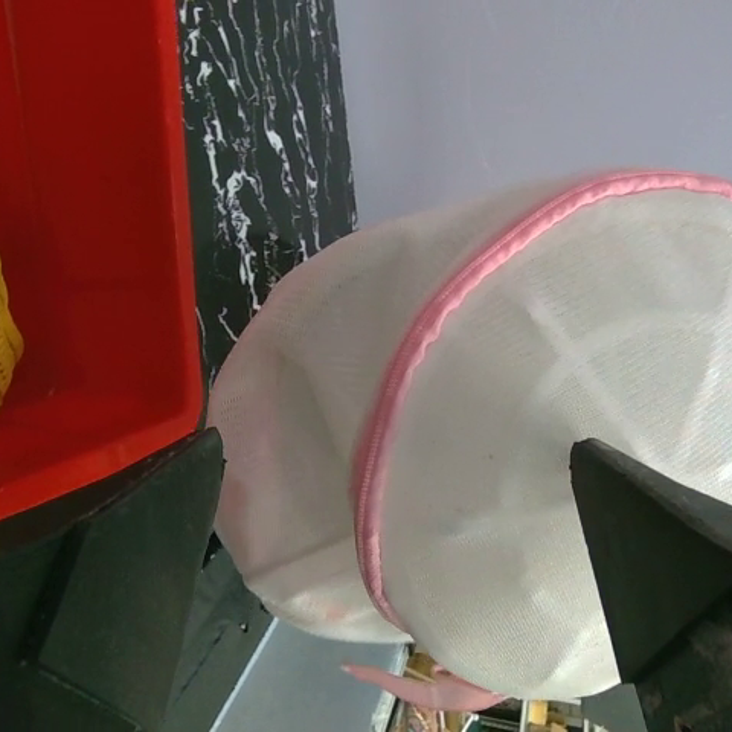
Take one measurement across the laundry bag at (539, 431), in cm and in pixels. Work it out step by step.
Actual span ≈ 14.7 cm
Endpoints: (478, 199), (606, 686)
Span in the image = √((606 - 478)² + (686 - 199)²) = 504 px
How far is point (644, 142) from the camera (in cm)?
64.9
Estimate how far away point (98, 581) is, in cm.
8.8
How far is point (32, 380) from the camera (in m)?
0.283
